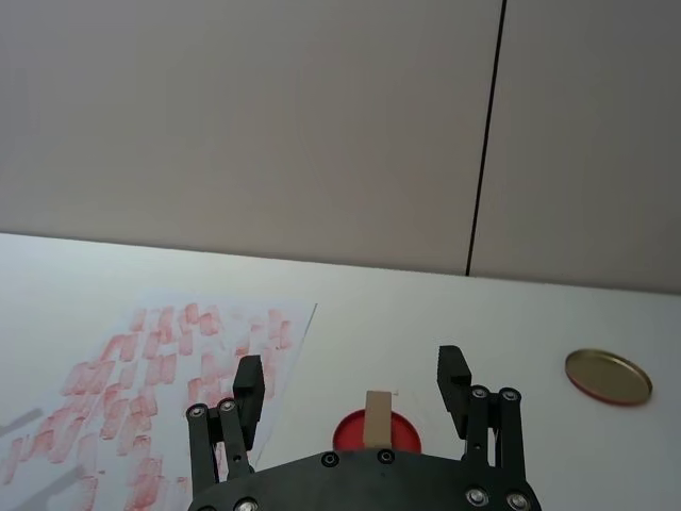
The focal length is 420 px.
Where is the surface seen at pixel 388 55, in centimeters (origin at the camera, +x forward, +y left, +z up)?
(42.8, -5.1, 20.6)

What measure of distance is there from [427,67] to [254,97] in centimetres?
19.4

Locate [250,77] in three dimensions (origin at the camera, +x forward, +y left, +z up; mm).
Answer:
(469, 99, 201)

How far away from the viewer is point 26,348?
40.6 centimetres

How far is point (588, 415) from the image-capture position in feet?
1.095

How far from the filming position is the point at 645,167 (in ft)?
1.392

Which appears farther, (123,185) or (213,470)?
(123,185)

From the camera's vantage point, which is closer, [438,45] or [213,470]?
[213,470]

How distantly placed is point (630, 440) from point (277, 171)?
0.433 metres

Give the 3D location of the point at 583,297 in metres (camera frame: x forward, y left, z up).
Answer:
(0.473, -0.278, -0.047)

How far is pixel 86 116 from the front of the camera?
0.535 m

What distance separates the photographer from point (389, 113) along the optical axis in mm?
455

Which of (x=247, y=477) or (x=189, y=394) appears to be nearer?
(x=247, y=477)

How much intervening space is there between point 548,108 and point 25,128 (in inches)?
25.62

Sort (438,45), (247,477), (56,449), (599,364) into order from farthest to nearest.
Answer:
1. (438,45)
2. (599,364)
3. (56,449)
4. (247,477)

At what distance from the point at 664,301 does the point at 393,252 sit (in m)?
0.307

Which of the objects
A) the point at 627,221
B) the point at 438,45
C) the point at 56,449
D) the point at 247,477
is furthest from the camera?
the point at 627,221

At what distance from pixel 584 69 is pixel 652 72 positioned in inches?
2.30

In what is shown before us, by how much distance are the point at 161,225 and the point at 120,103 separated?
164mm

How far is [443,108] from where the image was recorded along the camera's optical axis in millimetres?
441

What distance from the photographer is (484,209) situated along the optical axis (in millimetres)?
481

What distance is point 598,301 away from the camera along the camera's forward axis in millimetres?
465

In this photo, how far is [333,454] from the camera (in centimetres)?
11.7
